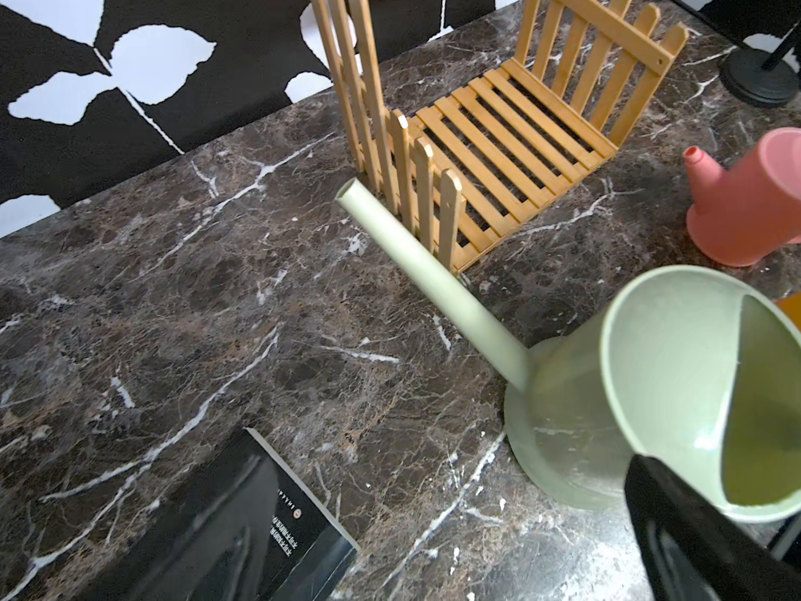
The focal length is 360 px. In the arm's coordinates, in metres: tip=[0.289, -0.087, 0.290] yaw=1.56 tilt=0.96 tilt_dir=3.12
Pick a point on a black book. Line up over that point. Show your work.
Black book: pixel (243, 539)
Where the gripper would land: (446, 472)
Error right in the picture ≈ -0.045 m
Error up in the picture ≈ -0.011 m
Picture right, in the arm's axes = (cos(yaw), sin(yaw)) = (cos(1.56), sin(1.56)) = (0.011, 1.000)
Picture up, in the arm's axes = (-sin(yaw), cos(yaw)) = (-1.000, 0.011)
Move = error right × picture right + error up × picture up = -0.045 × (0.011, 1.000) + (-0.011) × (-1.000, 0.011) = (0.011, -0.045) m
Goal = tip + move = (0.289, -0.087) + (0.011, -0.045) = (0.300, -0.132) m
Length of the move = √(0.011² + (-0.045)²) = 0.046 m
Lined up to begin with (within 0.02 m)? 0.046 ≥ 0.02, so no
